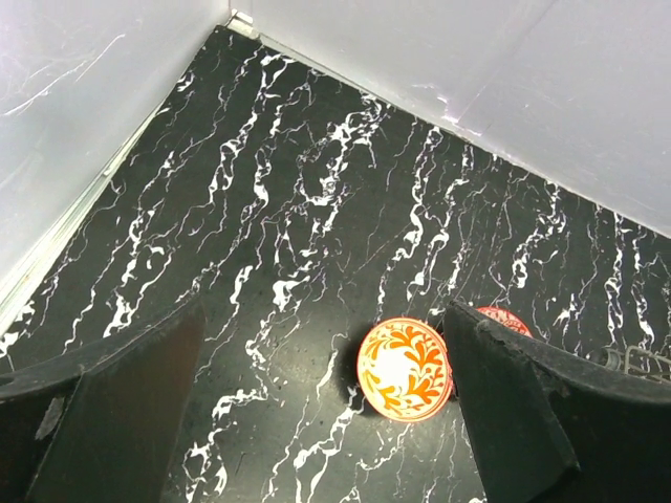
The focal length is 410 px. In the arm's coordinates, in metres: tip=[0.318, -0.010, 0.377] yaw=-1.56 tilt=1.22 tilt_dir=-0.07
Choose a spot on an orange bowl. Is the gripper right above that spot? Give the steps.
Orange bowl: pixel (404, 372)
Going straight down, the gripper lands at: (258, 369)
Offset right in the picture ≈ 0.175 m
Offset up in the picture ≈ -0.002 m
Picture right, in the arm's axes = (cos(yaw), sin(yaw)) = (cos(-1.56), sin(-1.56)) = (0.011, -1.000)
Picture up, in the arm's axes = (-sin(yaw), cos(yaw)) = (1.000, 0.011)
Move = offset right × picture right + offset up × picture up = 0.175 × (0.011, -1.000) + (-0.002) × (1.000, 0.011) = (0.000, -0.175) m
New position = tip + move = (0.318, -0.010) + (0.000, -0.175) = (0.318, -0.185) m
Distance to move = √(0.000² + (-0.175)²) = 0.175 m
Lined up (within 0.02 m)? 0.175 ≥ 0.02, so no
